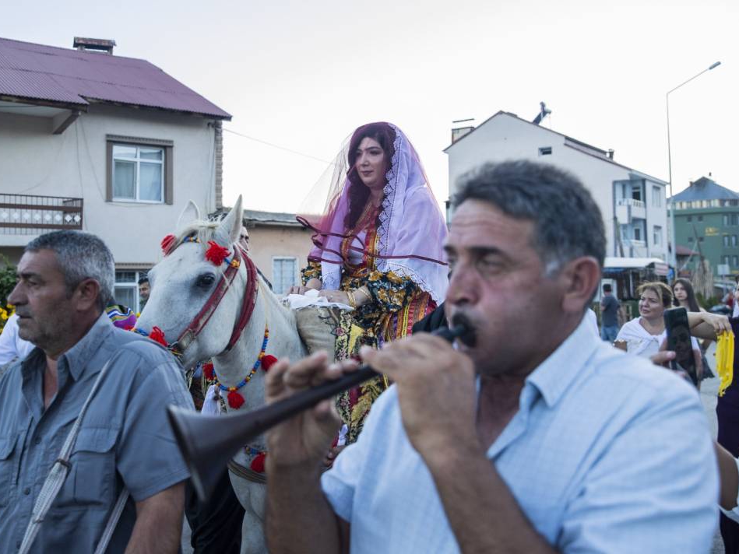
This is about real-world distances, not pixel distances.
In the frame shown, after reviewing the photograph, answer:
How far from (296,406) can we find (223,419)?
0.51ft

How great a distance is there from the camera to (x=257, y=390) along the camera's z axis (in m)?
4.07

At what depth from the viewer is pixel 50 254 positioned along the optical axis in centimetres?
292

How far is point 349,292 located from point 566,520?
290cm

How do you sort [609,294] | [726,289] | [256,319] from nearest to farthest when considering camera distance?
[256,319], [609,294], [726,289]

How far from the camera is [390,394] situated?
1.95 meters

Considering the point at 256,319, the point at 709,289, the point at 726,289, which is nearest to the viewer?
the point at 256,319

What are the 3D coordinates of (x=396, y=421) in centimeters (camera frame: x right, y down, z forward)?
(7, 39, 186)

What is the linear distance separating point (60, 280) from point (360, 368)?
1859mm

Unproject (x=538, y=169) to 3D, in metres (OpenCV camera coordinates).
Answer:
(0.41, -0.26, 1.70)

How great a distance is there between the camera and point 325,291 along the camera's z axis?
4.35m

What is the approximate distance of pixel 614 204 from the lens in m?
45.9

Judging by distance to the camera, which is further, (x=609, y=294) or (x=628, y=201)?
(x=628, y=201)

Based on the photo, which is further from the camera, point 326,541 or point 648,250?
point 648,250

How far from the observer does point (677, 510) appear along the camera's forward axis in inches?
52.5

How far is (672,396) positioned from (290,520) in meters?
0.98

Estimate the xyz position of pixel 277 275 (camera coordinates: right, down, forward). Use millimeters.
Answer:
(-3076, -39, 23448)

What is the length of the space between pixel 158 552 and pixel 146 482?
25 centimetres

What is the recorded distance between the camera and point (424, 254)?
435cm

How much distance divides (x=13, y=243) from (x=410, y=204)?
1753 centimetres

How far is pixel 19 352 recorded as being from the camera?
19.1 feet

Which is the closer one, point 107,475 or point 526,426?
point 526,426

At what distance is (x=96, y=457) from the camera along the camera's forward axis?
258 cm
